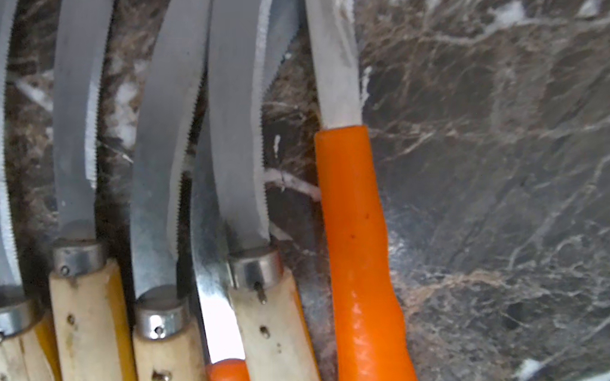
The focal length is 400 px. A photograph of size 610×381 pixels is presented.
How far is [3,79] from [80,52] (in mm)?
22

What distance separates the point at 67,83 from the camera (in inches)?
4.20

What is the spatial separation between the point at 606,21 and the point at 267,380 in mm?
137

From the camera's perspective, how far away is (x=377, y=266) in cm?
12.3

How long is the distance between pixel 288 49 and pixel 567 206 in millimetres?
100

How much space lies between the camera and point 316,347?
145 mm

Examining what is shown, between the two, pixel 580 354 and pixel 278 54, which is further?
pixel 580 354

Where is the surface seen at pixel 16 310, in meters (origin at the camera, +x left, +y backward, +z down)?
(0.089, -0.110, 0.035)

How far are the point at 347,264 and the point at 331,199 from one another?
0.02 metres

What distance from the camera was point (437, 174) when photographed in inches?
5.29

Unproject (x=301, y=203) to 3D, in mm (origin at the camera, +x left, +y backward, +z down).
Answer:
(2, -130, 4)

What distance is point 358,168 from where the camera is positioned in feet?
0.38

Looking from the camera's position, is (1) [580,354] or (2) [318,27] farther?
(1) [580,354]

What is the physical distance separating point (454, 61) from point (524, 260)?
6.6 centimetres

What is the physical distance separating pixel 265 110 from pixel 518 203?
85mm

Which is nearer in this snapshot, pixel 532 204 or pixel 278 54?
pixel 278 54

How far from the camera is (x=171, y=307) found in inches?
4.66

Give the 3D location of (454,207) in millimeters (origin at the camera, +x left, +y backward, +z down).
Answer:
(-46, -138, 5)

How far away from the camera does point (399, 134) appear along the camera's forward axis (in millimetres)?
130

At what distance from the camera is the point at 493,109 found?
132 mm

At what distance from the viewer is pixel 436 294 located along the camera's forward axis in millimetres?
145
